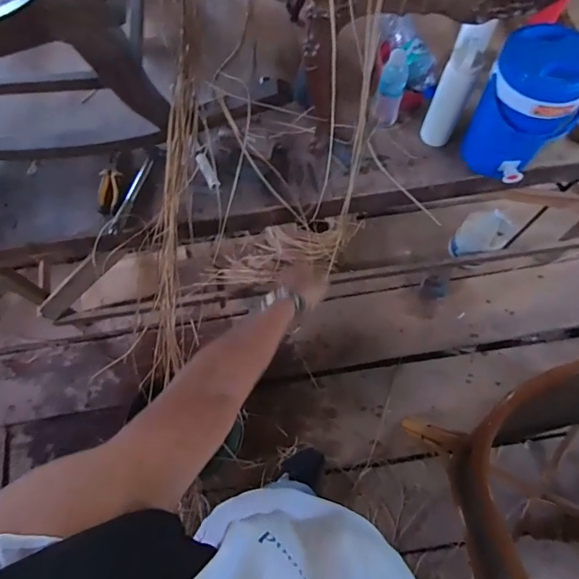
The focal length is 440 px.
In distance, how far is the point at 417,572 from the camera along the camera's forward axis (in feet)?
4.19

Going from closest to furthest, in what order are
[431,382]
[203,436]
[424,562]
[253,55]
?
[203,436] < [253,55] < [424,562] < [431,382]

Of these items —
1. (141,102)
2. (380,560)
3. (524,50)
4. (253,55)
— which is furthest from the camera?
(253,55)

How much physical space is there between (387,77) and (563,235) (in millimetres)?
935

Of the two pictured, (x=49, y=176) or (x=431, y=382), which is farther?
(x=431, y=382)

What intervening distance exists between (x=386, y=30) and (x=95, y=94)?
28.02 inches

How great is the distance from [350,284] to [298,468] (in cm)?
61.3

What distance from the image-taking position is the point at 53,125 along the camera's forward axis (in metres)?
1.06

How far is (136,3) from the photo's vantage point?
3.049 feet

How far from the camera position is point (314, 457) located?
1360 millimetres

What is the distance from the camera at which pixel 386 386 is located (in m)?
1.46

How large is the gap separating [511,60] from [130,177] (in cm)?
79.1

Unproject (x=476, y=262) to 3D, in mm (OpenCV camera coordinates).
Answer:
(618, -90, 1471)

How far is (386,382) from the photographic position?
146.0cm

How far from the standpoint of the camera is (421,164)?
1001mm

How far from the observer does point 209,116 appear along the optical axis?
3.024 ft

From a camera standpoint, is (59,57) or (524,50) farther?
(59,57)

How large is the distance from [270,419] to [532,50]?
116.0 centimetres

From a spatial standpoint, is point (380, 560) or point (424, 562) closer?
point (380, 560)

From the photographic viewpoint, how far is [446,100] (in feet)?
2.97

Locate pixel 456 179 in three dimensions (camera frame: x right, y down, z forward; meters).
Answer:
(0.377, -0.249, 1.004)

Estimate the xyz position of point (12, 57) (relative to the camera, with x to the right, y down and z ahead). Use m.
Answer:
(-0.646, -0.541, 1.037)

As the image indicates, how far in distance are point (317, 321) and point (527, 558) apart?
90.9 cm
